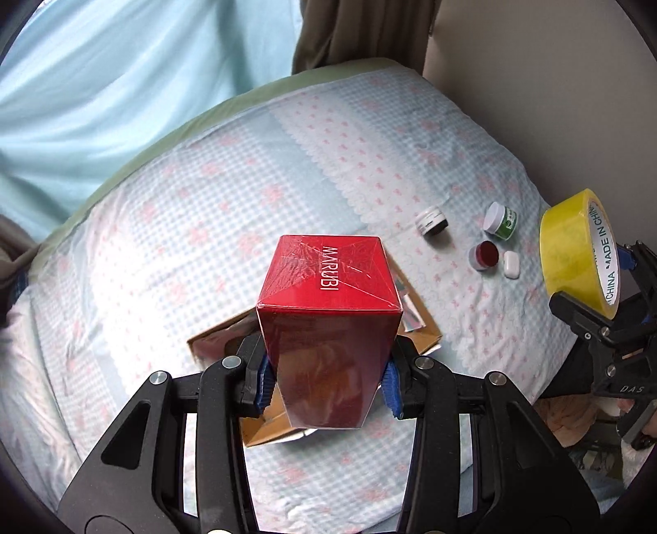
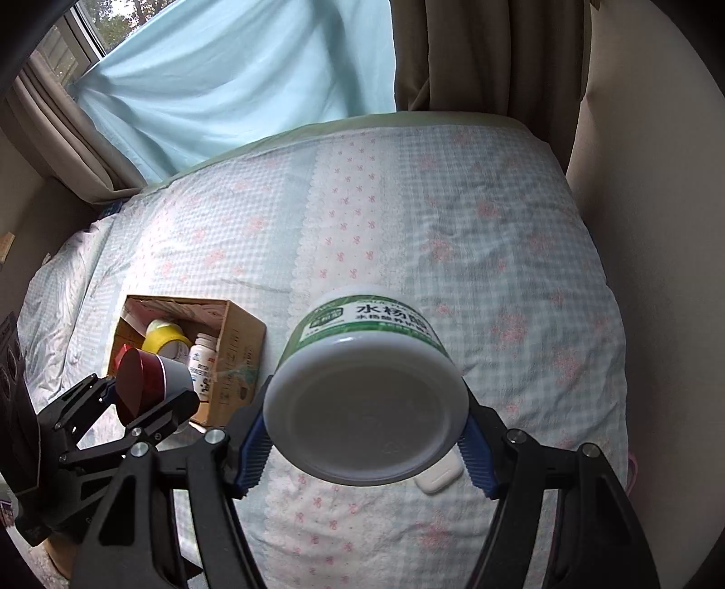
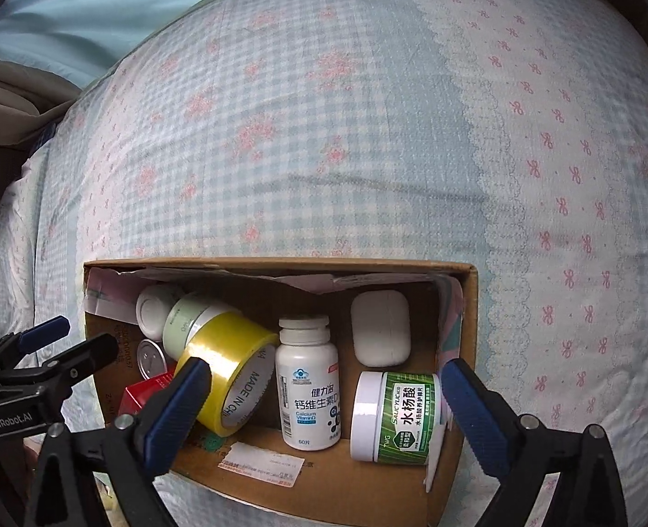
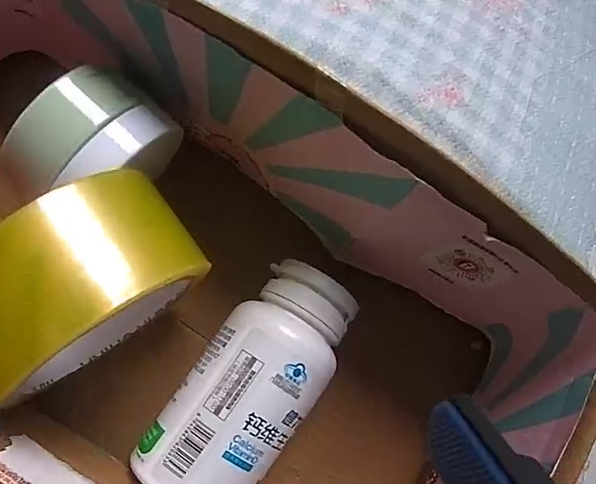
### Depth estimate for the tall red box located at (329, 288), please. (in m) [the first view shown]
0.079m

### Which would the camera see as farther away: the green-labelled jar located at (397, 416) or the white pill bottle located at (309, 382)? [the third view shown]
the white pill bottle

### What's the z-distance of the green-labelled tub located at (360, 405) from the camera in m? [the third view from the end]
0.079m

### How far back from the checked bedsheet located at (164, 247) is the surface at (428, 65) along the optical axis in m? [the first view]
0.294m

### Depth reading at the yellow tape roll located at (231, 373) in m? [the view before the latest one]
0.163m

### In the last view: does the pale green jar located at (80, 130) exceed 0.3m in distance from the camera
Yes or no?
no

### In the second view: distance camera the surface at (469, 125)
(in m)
0.493m

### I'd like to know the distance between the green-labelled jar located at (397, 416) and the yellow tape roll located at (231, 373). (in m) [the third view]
0.107m

